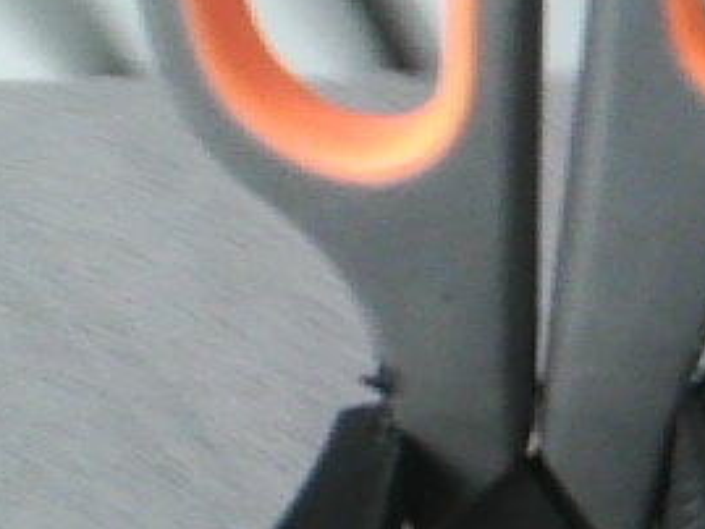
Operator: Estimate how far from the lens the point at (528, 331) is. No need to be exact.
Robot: 4 in
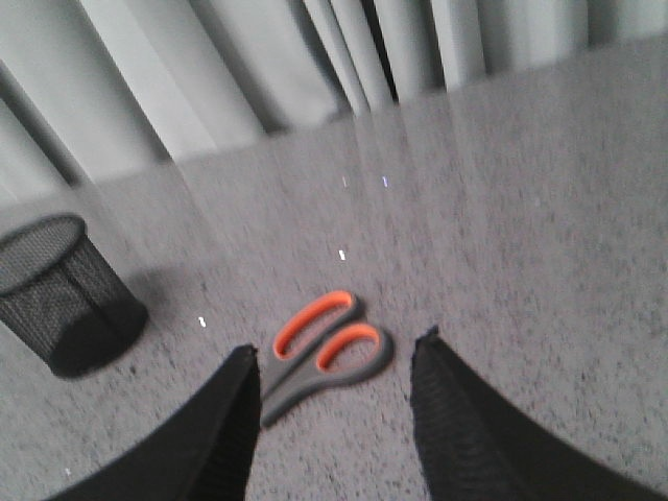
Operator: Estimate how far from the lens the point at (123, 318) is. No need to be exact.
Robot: 16 in
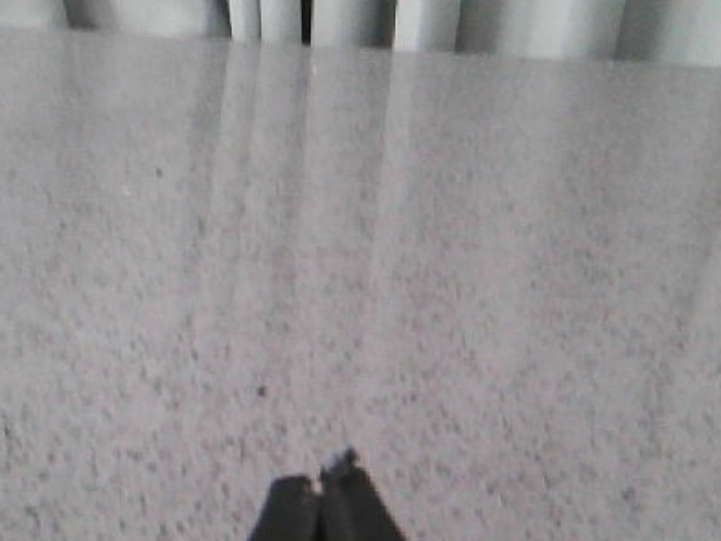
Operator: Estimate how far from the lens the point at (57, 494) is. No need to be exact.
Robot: 8 in
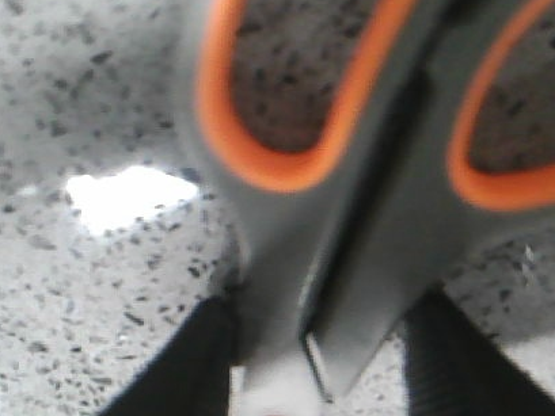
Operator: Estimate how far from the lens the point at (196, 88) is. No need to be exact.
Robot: 4 in
